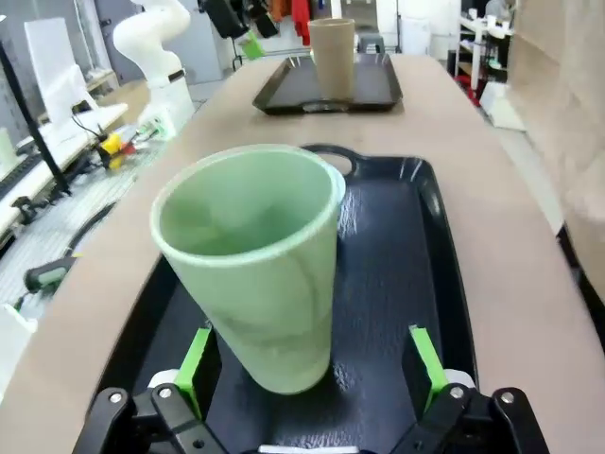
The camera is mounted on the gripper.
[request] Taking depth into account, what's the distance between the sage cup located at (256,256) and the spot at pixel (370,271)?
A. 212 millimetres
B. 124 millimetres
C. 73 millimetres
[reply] A
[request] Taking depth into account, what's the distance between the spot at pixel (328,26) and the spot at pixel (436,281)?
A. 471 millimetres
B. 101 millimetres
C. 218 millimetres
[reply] A
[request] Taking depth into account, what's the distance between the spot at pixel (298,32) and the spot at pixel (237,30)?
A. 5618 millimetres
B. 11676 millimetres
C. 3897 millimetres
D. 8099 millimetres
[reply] C
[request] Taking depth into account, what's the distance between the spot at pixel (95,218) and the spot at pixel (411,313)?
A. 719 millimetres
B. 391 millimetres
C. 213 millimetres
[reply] A
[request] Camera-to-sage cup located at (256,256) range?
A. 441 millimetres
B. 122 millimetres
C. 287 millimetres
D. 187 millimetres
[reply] B
